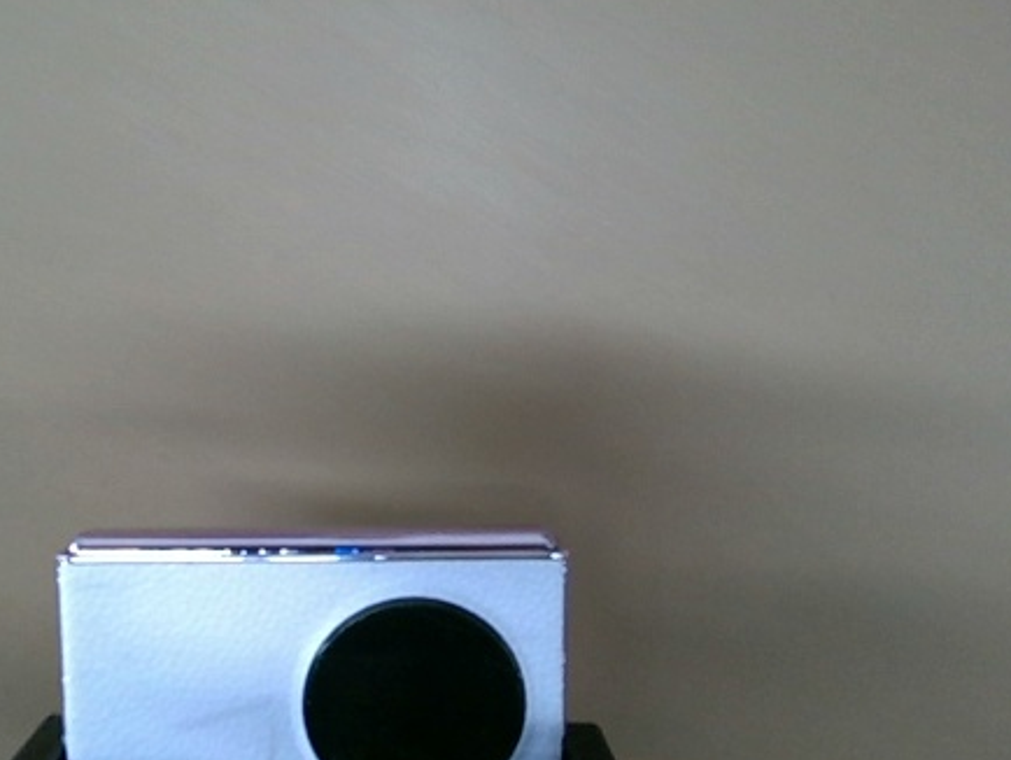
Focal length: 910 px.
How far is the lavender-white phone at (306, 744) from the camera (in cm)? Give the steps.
Physical span ~ 7.1 cm
Endpoints: (68, 744), (560, 744)
Span in pixels = 560 - 68 = 492 px
Depth = focal length * physical span / span in pixels = 910 * 7.1 / 492 = 13.1 cm
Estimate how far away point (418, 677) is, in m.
0.12
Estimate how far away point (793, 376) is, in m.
0.21
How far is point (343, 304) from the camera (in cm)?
21.6
